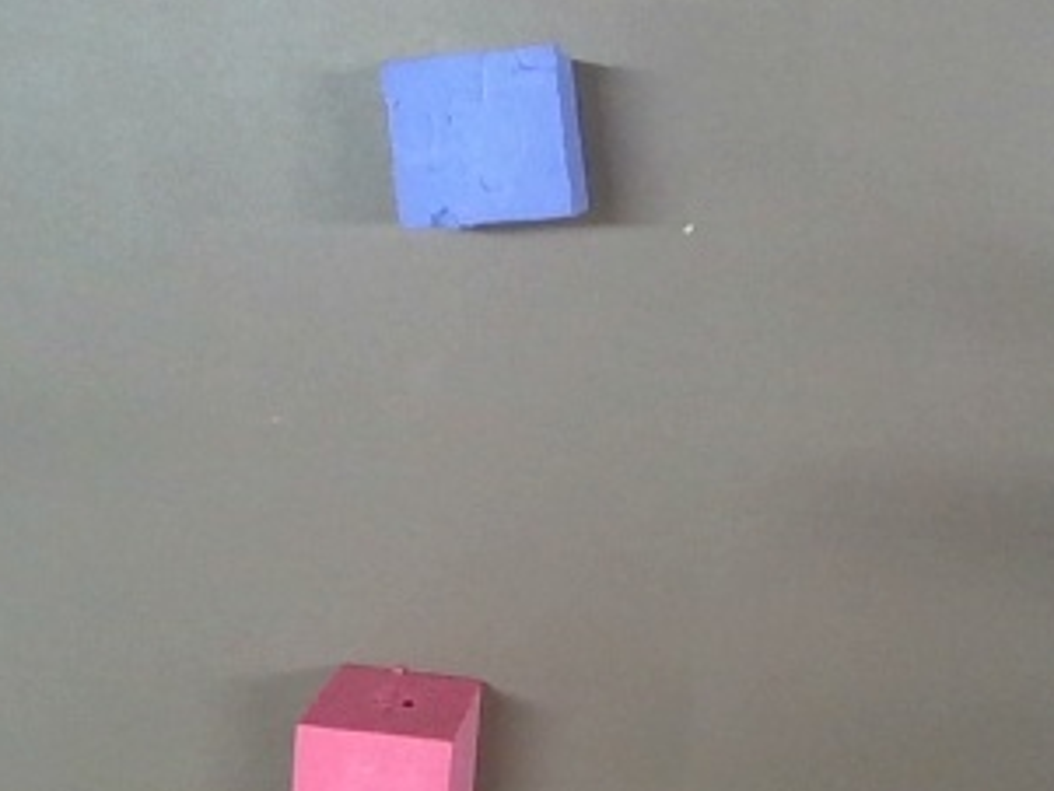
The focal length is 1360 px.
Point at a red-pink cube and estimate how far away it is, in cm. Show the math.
Pixel: (386, 736)
Edges: (296, 763), (470, 781)
Size in the image = √((470 - 296)² + (781 - 763)²) = 175 px
Physical size ≈ 6.6 cm
Distance from the camera = focal length · physical size / size in the image = 1360 · 6.6 / 175 = 51.3 cm
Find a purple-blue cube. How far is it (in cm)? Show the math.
Pixel: (488, 148)
Edges: (393, 149), (581, 129)
Size in the image = √((581 - 393)² + (149 - 129)²) = 189 px
Physical size ≈ 6.6 cm
Distance from the camera = focal length · physical size / size in the image = 1360 · 6.6 / 189 = 47.5 cm
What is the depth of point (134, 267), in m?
0.539
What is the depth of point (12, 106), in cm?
52.9
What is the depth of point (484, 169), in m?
0.475
